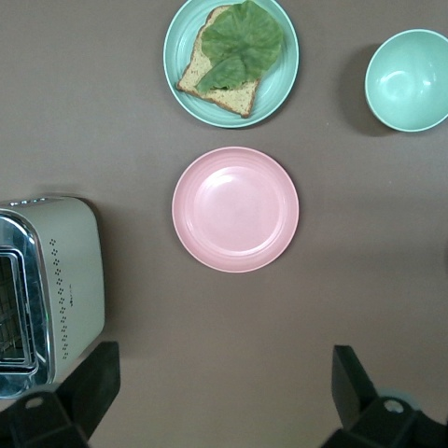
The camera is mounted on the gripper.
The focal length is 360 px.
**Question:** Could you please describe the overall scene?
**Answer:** The image presents a top-down view of a brownish-grey surface with several kitchen items arranged on it. A pink plate lies near the centre, with a slice of bread topped by a green leaf on a mint-coloured plate above it, a mint-coloured bowl at the upper right and a toaster at the left. Two dark gripper fingers are visible along the bottom edge.

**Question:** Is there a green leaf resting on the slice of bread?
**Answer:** Yes, a green leaf is resting on the bread.

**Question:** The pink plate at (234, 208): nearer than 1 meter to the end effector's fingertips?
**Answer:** Yes

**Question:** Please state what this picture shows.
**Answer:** The picture shows a tabletop viewed from above, holding dishes, a toaster and a slice of bread with a leaf on it, with dark gripper fingers in the foreground.

